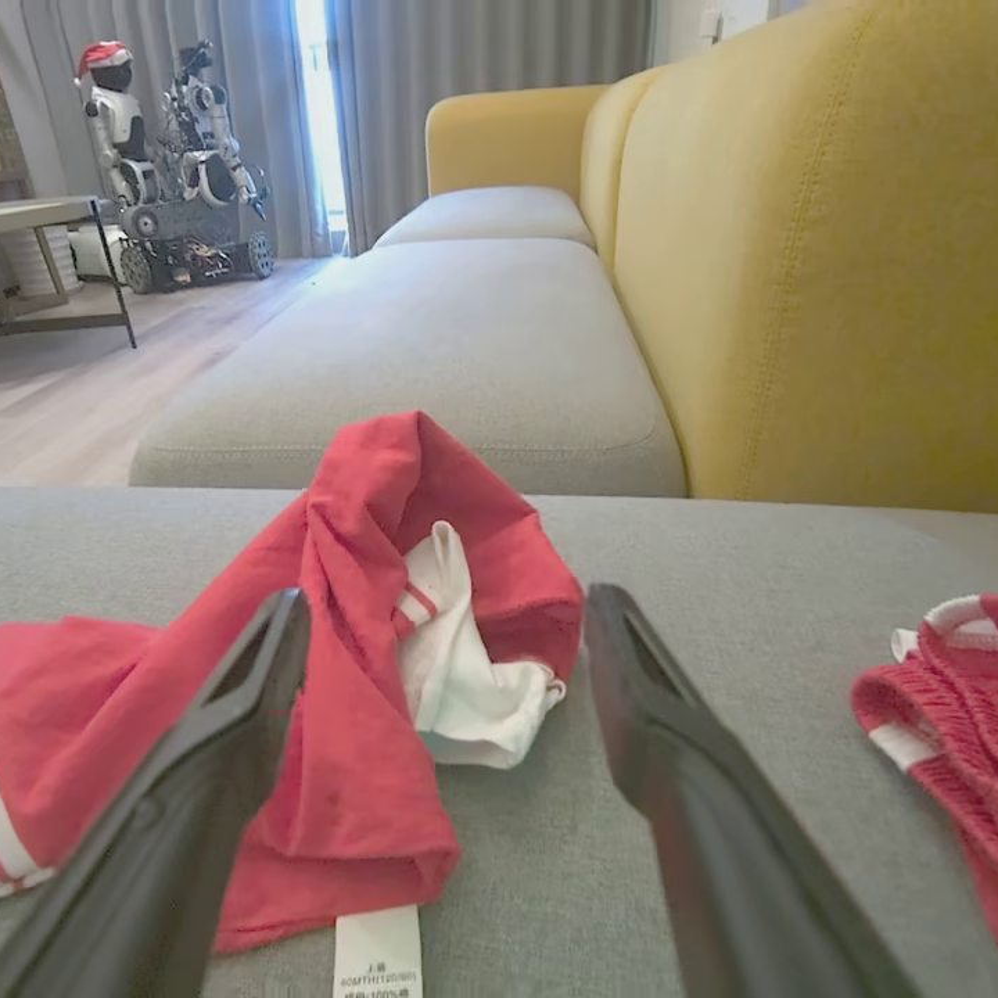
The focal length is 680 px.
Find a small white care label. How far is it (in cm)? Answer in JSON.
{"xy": [376, 933], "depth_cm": 21.0}
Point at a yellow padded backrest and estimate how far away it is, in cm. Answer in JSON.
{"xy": [925, 175], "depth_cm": 43.5}
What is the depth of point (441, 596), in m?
0.265
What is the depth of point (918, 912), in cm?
20.6
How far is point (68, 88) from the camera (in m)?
3.402
